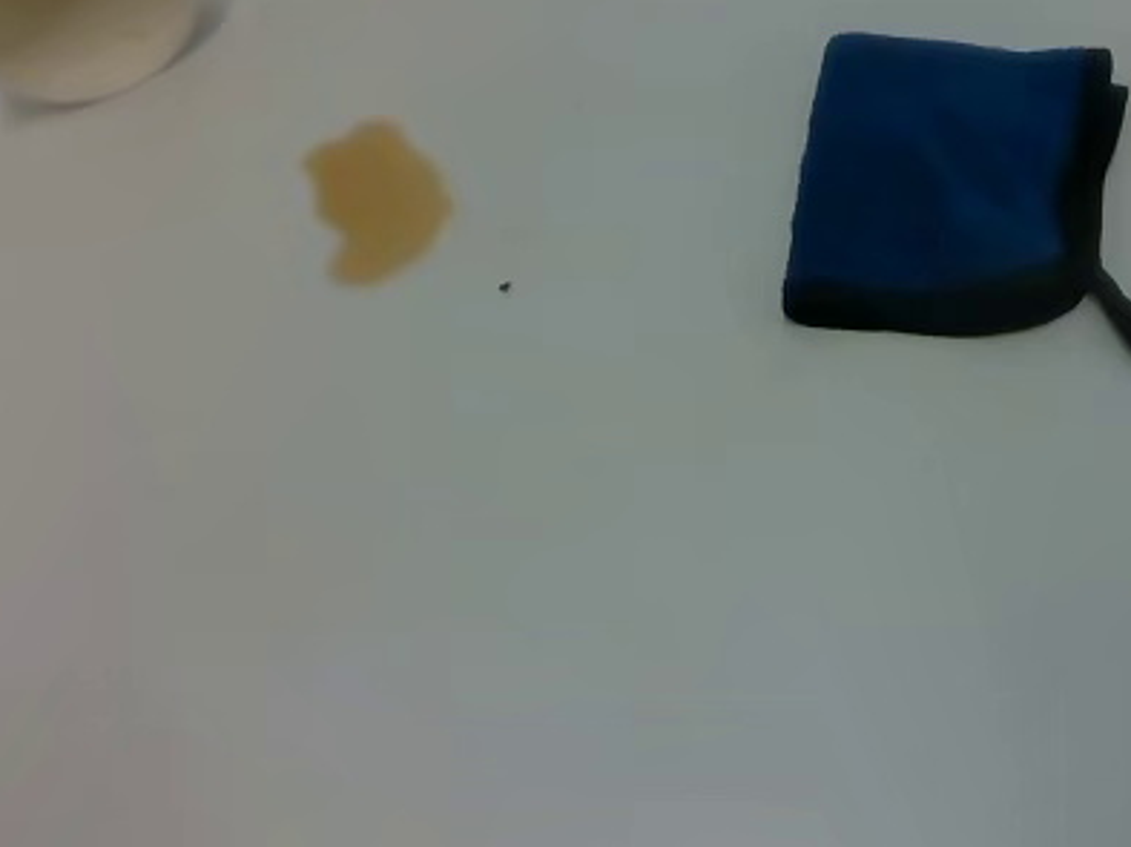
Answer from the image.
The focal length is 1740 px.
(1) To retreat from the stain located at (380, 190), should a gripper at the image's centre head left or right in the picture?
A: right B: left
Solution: A
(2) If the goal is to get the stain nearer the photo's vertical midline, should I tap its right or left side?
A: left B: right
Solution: A
